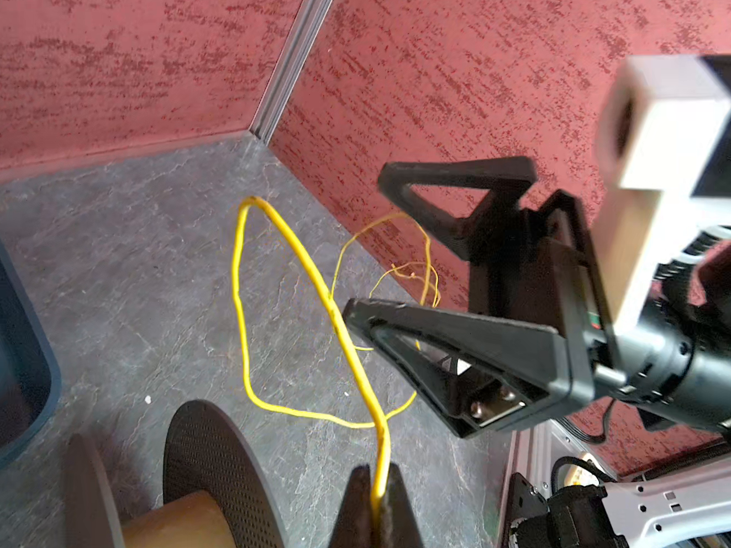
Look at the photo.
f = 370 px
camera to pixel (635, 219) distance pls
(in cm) I'd estimate 12.9 cm.
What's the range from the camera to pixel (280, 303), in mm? Pixel (280, 303) sits about 534 mm away.
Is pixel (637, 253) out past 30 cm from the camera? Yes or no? no
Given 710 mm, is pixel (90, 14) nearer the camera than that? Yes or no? yes
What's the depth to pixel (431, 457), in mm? Estimated at 523 mm.
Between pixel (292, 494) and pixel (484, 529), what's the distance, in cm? My estimate is 28.3 cm.
